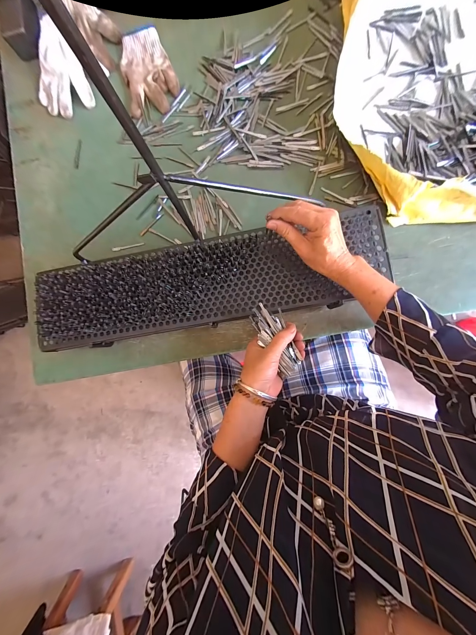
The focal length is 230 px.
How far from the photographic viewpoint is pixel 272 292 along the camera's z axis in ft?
1.249

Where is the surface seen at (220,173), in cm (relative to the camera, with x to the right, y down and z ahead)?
(-3.5, -29.3, 47.4)

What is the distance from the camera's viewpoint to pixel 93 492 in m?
1.090

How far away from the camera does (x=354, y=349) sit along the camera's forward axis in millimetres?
468

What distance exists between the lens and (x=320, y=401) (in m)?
0.406

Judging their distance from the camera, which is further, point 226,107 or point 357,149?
point 226,107

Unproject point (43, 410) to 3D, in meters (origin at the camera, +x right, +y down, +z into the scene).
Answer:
(-0.934, 0.445, 1.123)

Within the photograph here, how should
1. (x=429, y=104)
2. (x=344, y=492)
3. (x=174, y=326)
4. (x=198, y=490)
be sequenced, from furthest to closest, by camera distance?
(x=429, y=104) → (x=174, y=326) → (x=198, y=490) → (x=344, y=492)

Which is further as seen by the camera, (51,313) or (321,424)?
(51,313)

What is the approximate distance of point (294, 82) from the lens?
1.560ft

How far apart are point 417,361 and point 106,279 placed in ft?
1.555

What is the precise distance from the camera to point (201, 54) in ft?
1.640

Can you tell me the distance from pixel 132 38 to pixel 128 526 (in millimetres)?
1758

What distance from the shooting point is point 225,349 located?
0.451 metres

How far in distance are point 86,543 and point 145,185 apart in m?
1.670

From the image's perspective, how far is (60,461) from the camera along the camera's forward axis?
116.6 cm

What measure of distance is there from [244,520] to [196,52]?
823 mm

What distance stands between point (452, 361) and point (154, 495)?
1.278 meters

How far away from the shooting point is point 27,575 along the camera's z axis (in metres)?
1.266

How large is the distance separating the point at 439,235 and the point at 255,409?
1.514 ft

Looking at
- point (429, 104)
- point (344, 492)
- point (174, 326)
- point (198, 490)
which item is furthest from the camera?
point (429, 104)

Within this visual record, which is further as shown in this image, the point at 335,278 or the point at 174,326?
the point at 174,326

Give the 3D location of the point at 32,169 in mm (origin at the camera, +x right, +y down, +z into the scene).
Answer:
(-458, -329, 520)
